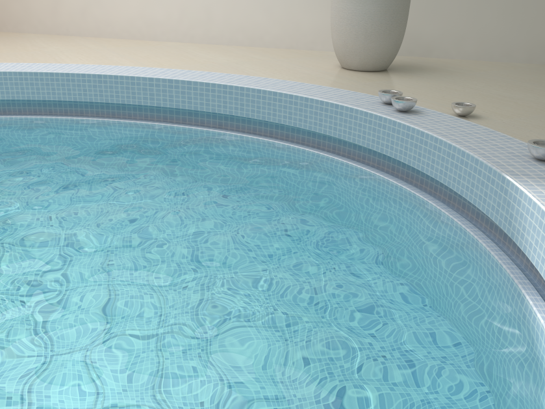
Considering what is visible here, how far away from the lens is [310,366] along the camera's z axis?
1671mm

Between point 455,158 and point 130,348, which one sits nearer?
point 130,348

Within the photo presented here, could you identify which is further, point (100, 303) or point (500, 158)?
point (500, 158)

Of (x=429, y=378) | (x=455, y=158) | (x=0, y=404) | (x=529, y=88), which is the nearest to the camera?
(x=0, y=404)

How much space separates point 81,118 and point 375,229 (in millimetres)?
2541

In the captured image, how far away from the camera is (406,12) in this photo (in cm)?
468

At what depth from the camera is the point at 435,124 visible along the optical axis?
9.67 ft

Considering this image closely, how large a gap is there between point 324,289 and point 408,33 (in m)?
4.29

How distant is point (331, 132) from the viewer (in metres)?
3.44

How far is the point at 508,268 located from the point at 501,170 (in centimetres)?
39

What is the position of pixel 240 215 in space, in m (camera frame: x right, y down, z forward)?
(-0.15, 0.05, 2.65)

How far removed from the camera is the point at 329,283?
2110 millimetres

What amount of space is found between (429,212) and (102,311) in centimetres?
159

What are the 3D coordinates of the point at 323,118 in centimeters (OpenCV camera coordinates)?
(30, -52, 345)

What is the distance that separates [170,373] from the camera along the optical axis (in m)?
1.62

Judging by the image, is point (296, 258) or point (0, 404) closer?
point (0, 404)

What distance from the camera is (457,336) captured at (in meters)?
1.83

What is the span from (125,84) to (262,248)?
86.0 inches

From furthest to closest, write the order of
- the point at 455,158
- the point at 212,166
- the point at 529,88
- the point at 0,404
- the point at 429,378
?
the point at 529,88 > the point at 212,166 > the point at 455,158 > the point at 429,378 > the point at 0,404

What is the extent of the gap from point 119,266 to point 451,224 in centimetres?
147

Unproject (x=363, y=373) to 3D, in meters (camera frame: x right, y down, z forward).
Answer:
(0.26, 0.48, 1.65)

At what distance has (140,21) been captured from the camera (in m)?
6.32

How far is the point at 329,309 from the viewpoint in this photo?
1.95 metres
